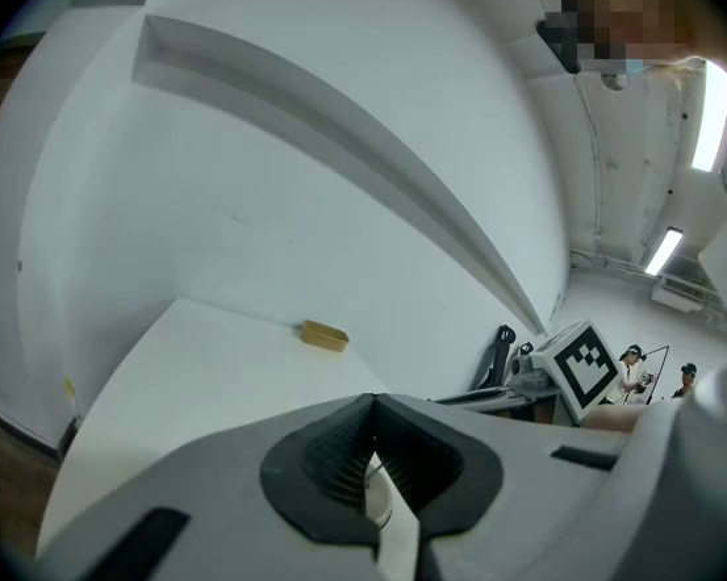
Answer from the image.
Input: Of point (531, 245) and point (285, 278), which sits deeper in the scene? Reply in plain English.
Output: It's point (531, 245).
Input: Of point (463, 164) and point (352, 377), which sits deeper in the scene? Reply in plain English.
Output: It's point (463, 164).
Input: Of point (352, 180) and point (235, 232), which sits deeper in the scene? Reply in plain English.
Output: It's point (352, 180).
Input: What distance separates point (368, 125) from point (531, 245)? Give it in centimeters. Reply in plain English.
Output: Best guess: 168.8 centimeters.
